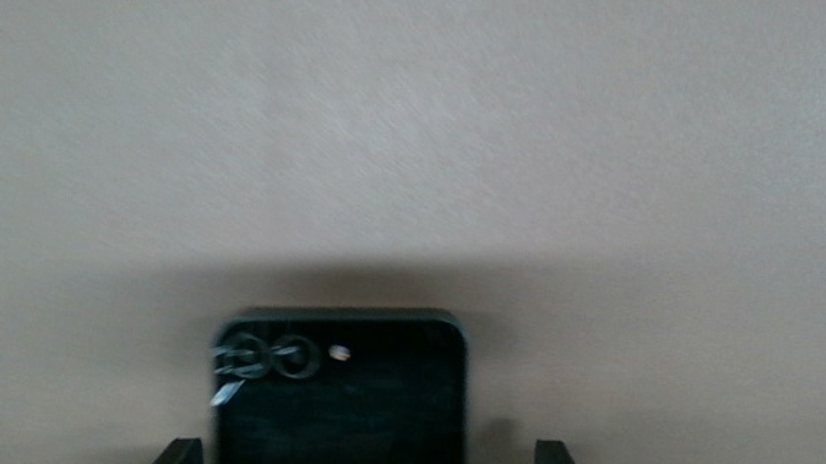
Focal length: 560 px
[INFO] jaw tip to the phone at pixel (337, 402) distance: 2.8 centimeters
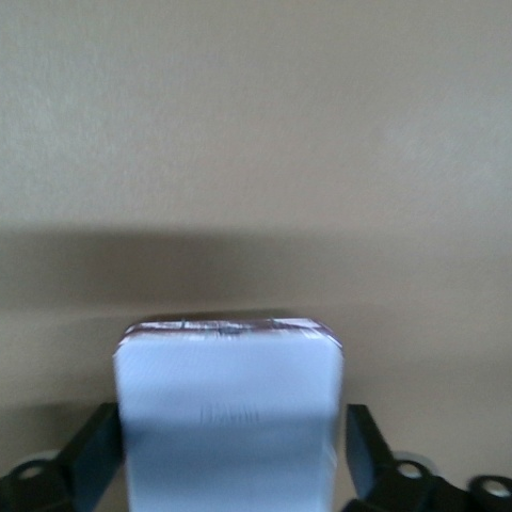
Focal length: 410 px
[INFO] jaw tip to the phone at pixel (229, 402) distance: 3.0 centimeters
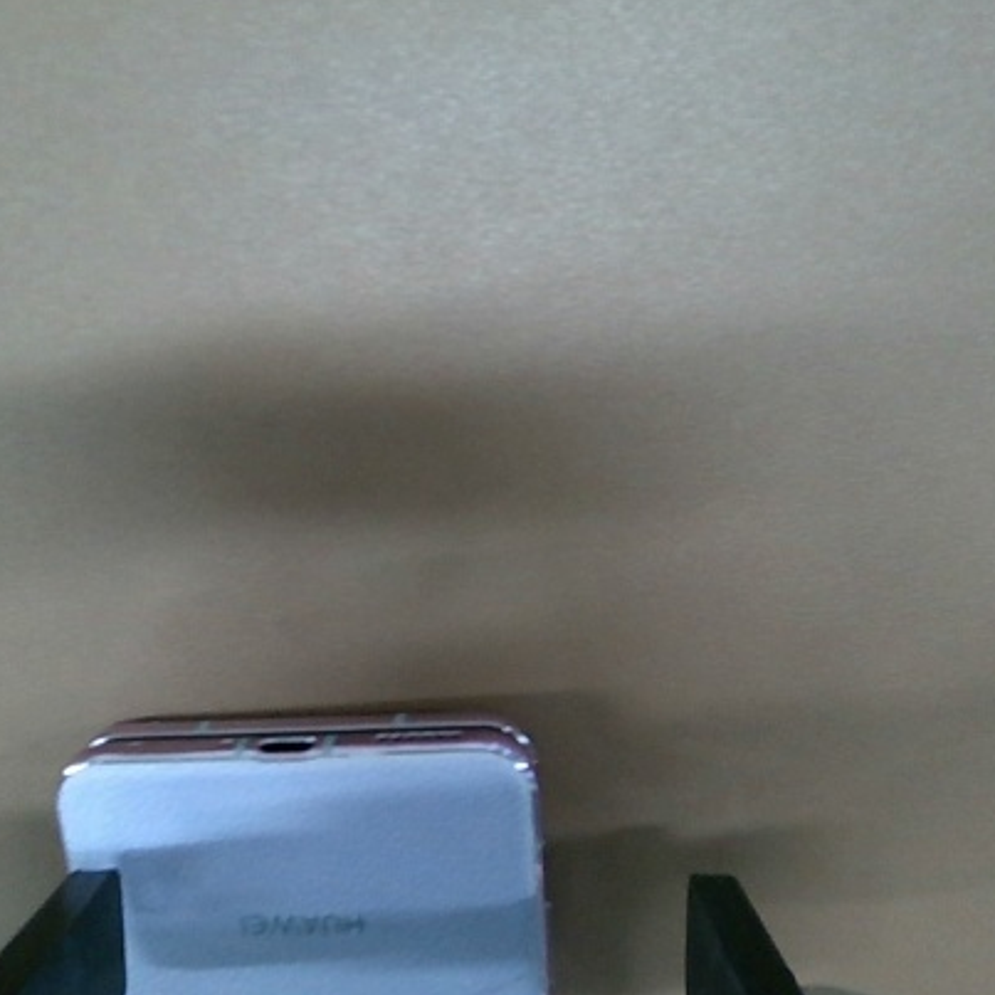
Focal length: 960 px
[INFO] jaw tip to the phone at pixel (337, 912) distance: 2.4 centimeters
